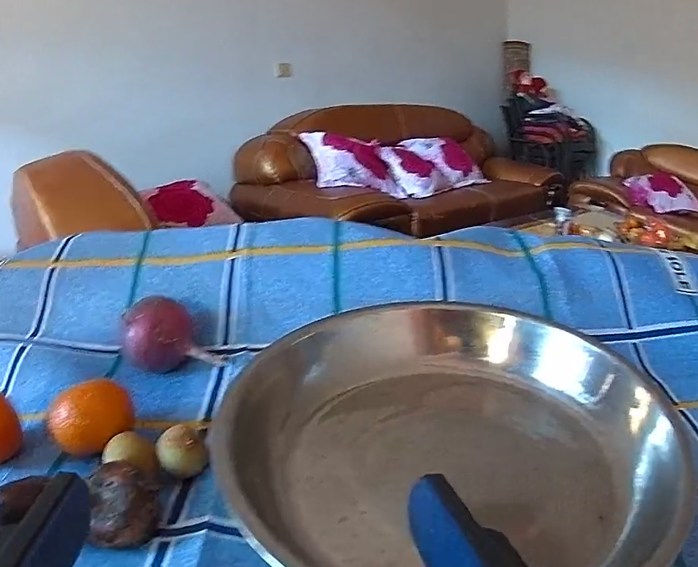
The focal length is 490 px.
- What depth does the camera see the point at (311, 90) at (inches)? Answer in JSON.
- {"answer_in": 113.5}
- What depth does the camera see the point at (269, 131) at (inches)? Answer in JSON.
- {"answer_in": 108.5}
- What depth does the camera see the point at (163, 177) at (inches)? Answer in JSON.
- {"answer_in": 95.3}
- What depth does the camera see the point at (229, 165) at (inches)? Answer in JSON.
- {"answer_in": 104.6}
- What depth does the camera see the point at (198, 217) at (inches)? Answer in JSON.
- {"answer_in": 74.2}
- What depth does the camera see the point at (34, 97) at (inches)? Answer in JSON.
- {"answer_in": 73.7}
